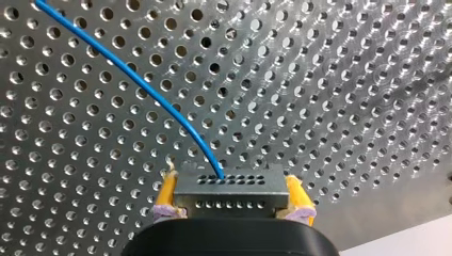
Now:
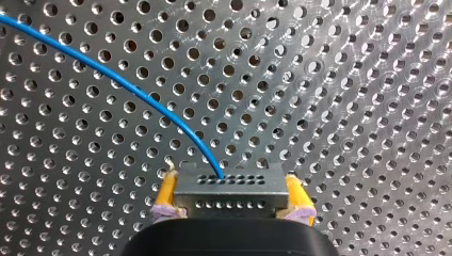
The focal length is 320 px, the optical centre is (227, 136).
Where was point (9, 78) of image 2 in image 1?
out of view
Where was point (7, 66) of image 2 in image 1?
out of view
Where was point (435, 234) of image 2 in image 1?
[369, 160]
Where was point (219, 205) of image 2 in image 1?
moved
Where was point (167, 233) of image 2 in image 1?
on the gripper
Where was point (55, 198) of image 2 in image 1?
out of view
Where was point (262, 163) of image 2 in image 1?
[192, 79]
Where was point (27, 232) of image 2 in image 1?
out of view
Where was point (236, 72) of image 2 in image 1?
out of view
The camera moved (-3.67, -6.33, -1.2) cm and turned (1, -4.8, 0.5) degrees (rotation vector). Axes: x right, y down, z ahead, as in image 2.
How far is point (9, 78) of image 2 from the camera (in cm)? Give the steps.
Match in image 1: out of view, so can't triangulate
Depth ≈ 23.5 cm
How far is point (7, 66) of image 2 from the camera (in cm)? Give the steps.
Match in image 1: out of view, so can't triangulate
Depth ≈ 23.1 cm
